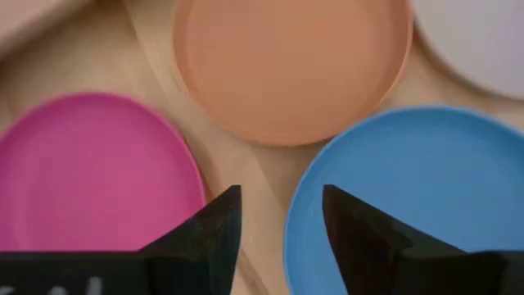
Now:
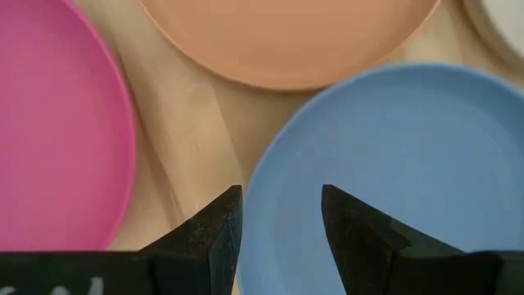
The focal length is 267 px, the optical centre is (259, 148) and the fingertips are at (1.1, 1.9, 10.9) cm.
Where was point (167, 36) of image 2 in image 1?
[210, 117]
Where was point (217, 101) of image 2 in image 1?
[257, 160]
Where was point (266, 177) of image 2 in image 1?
[302, 212]
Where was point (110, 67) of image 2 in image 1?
[178, 142]
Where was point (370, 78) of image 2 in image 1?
[365, 126]
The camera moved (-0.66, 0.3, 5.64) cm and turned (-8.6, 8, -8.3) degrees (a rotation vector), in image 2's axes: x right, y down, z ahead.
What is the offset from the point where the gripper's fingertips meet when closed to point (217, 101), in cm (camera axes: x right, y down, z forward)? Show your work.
Same point in image 1: (257, 160)
Lens distortion: small
Corrected for the turn = (257, 160) rotated by (8.6, -8, 8.3) degrees = (221, 117)
Shift in y = 117 - 101 = 16 px
Pixels from centre = 117 - 148 = -31 px
Depth = (focal length · move down - pixels from centre · move ahead) / shift = (267 · 0.3 - (-31) · 5.64) / 16 = (80.1 - (-174.84)) / 16 = 254.94 / 16 = 15.9 cm
Right of the camera = (x - centre x) · depth / focal length = (217 - 259) · 15.9 / 267 = -2.5 cm
Down from the camera = (y - centre y) · depth / focal length = (101 - 148) · 15.9 / 267 = -2.8 cm
From the fingertips = (right, down, depth) - fingertips = (-2.5, -2.8, 15.9) - (1.1, 1.9, 10.9) = (-3.6, -4.7, 5.0) cm
Between the fingers? no
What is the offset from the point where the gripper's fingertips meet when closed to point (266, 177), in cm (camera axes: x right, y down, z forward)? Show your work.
Same point in image 1: (302, 212)
Lens distortion: small
Corrected for the turn = (302, 212) rotated by (8.6, -8, 8.3) degrees = (257, 173)
Shift in x = 257 - 266 = -9 px, too small to triangulate
Depth ≈ 16.0 cm
Right of the camera = (x - centre x) · depth / focal length = (266 - 259) · 16.0 / 267 = 0.4 cm
Down from the camera = (y - centre y) · depth / focal length = (177 - 148) · 16.0 / 267 = 1.7 cm
From the fingertips = (right, down, depth) - fingertips = (0.4, 1.7, 16.0) - (1.1, 1.9, 10.9) = (-0.7, -0.2, 5.1) cm
Between the fingers? no
